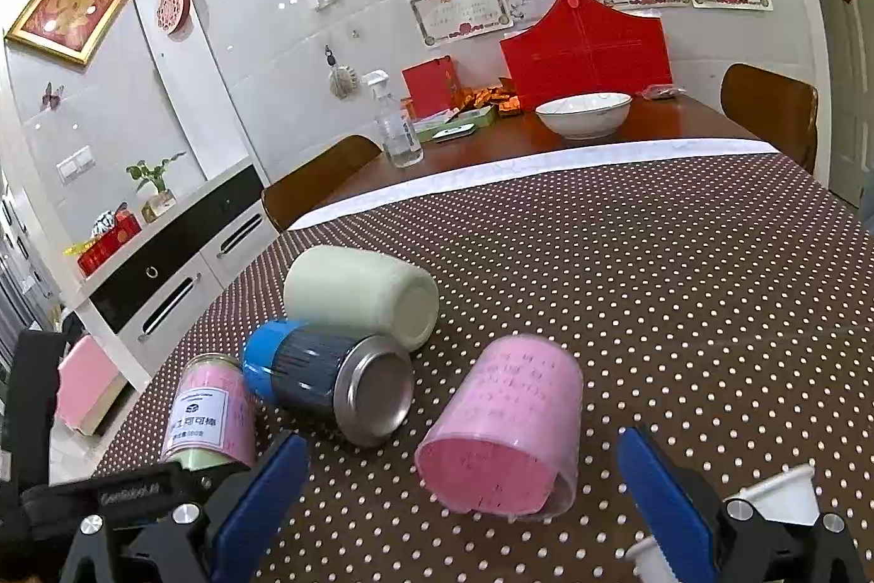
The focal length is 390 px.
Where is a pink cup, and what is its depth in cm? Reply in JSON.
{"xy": [505, 425], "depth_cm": 13.7}
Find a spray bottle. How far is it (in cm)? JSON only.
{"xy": [397, 128], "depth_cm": 71.1}
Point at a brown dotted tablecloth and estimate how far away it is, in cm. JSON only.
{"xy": [649, 285], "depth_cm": 25.5}
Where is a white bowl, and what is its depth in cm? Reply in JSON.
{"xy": [583, 112], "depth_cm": 50.8}
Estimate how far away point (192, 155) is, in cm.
135.3
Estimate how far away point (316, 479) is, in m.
0.216
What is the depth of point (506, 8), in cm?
84.0
